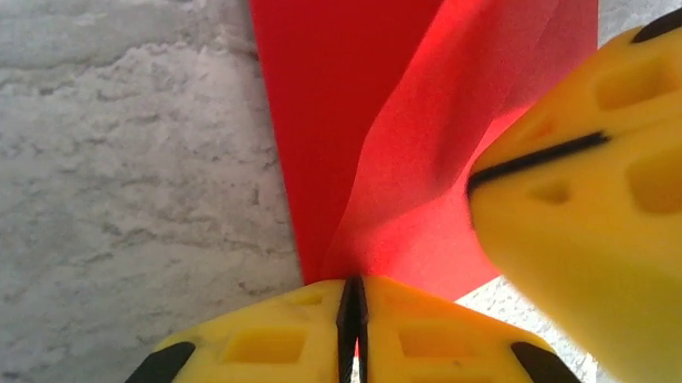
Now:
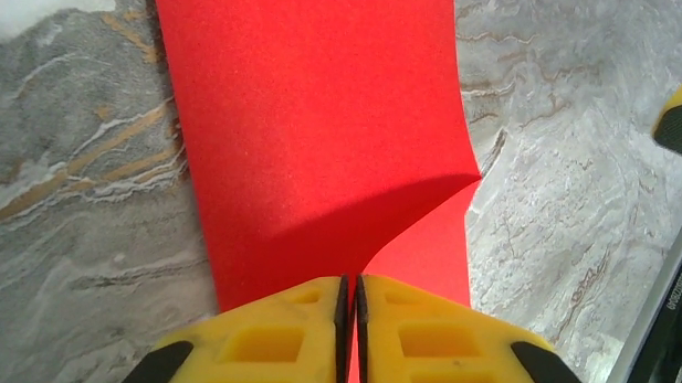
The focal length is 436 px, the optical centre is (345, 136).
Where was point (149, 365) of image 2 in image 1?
on the gripper
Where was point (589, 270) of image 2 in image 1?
out of view
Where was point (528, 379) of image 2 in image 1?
on the gripper
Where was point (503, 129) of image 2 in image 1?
out of view
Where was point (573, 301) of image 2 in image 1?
out of view
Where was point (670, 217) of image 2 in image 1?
out of view
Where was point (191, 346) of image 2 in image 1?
on the gripper
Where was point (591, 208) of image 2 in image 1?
out of view
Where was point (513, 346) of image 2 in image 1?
on the gripper
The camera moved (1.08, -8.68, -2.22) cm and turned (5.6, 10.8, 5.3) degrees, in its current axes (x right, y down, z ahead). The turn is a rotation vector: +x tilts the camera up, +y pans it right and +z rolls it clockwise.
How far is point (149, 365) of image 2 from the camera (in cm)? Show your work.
Match in image 1: it moves with the camera, so can't triangulate
Depth by eye: about 5.6 cm
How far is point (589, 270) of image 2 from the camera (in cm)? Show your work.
Match in image 1: out of view, so can't triangulate
Depth by eye: about 23.8 cm
